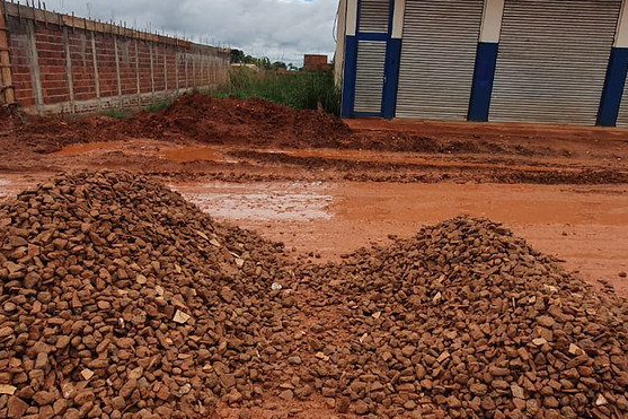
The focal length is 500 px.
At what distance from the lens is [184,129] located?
12.6 meters

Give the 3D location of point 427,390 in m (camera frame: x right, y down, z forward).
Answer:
(0.77, 1.21, 3.36)

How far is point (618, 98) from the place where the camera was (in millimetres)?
15134

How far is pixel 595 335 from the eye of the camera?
131 inches

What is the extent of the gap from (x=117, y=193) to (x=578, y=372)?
392cm

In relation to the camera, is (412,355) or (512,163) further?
(512,163)

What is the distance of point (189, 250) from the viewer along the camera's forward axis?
4.61 meters

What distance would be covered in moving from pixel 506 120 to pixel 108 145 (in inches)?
443

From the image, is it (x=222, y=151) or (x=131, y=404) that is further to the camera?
(x=222, y=151)

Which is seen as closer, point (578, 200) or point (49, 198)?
point (49, 198)

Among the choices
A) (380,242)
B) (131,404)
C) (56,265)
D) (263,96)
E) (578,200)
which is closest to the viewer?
(131,404)

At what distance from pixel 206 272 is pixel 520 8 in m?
13.6

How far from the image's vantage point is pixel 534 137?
1361 centimetres

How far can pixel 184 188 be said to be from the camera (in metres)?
8.17

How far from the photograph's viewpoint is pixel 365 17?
14.4m

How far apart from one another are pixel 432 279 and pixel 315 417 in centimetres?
178

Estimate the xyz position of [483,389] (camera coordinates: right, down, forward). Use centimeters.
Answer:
(109, 116, 323)

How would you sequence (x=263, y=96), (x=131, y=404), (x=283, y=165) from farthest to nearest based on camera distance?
(x=263, y=96) > (x=283, y=165) > (x=131, y=404)

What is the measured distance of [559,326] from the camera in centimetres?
338

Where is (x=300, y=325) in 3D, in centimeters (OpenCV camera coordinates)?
(-11, 97, 419)

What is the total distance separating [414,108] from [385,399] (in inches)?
509

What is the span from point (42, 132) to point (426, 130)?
9628 mm

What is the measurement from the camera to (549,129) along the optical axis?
14.8m
